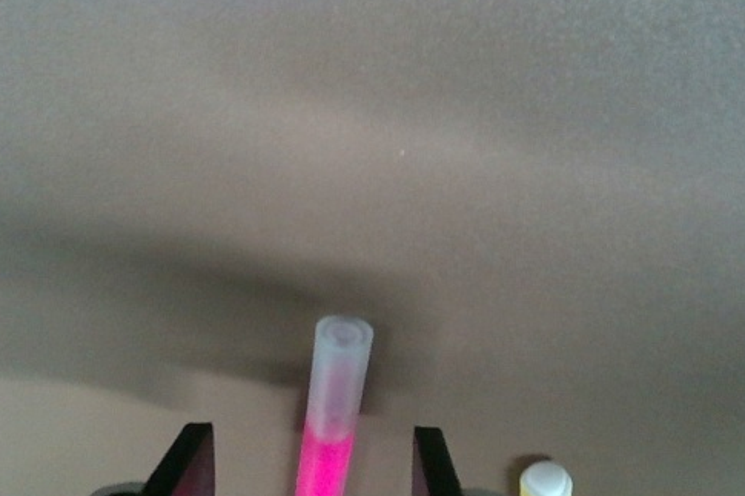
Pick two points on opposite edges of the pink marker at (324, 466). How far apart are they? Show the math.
Physical size ≈ 1.4 cm
Endpoints: (300, 462), (345, 470)
Apparent size = sqrt((345 - 300)^2 + (470 - 462)^2) = 46 px
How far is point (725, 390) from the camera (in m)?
0.173
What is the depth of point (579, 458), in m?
0.190
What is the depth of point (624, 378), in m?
0.173
